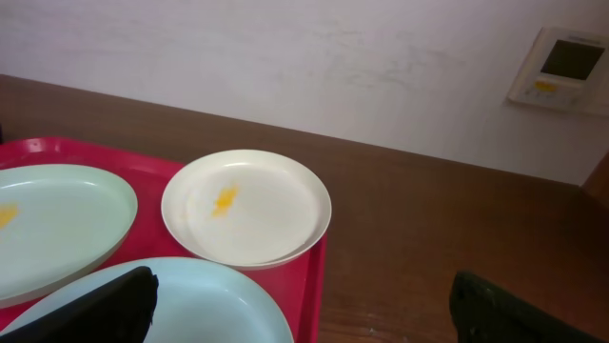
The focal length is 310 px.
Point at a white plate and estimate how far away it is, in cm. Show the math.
Location: (245, 206)
Edges: (162, 209), (330, 209)
Size in pixels = 330 - 162 = 168 px
Real size ≈ 18.5 cm
Depth = focal length × real size / size in pixels = 310 × 18.5 / 168 = 34.1 cm
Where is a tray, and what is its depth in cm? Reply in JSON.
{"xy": [290, 281], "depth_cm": 29.4}
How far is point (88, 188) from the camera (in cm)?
35.3
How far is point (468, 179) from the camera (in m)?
0.564
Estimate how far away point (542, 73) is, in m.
0.526
